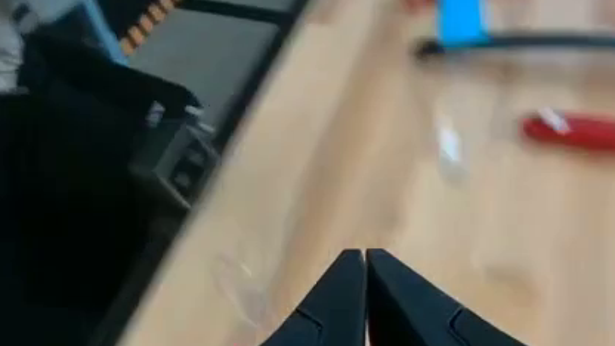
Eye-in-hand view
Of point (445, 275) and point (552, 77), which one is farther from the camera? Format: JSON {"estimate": "point (552, 77)"}
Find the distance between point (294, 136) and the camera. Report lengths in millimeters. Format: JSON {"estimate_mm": 364}
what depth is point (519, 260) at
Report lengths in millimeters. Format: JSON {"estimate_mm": 284}
